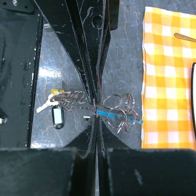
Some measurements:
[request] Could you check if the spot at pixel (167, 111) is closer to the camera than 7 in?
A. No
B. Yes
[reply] A
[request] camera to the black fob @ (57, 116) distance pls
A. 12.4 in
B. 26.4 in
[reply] A
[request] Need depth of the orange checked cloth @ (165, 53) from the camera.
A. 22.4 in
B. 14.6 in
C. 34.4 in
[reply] B
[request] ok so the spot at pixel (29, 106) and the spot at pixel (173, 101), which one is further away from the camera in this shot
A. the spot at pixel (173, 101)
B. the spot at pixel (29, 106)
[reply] A
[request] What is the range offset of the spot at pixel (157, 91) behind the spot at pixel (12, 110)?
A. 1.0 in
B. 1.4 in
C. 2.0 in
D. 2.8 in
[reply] C
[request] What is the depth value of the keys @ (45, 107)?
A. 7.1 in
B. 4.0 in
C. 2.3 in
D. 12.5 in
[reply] D
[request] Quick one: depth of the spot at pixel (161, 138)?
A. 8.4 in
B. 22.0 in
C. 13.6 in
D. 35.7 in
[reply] C
